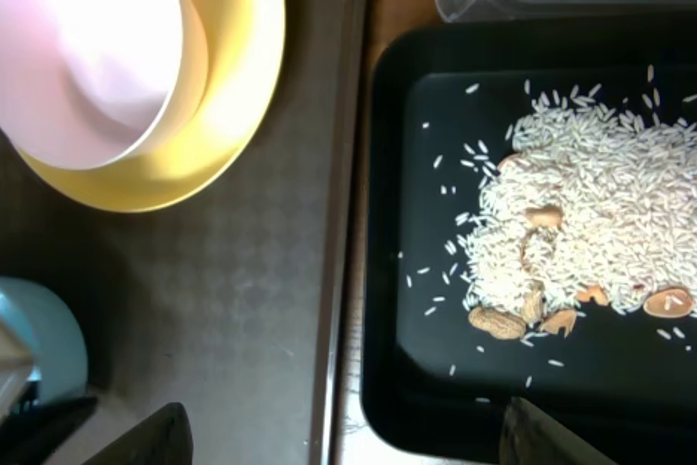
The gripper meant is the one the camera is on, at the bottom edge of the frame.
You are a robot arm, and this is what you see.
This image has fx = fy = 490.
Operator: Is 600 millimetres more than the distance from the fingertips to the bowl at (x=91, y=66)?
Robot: Yes.
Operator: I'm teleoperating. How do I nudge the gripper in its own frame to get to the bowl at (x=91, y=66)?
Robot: Left 142 millimetres; up 61 millimetres; forward 225 millimetres.
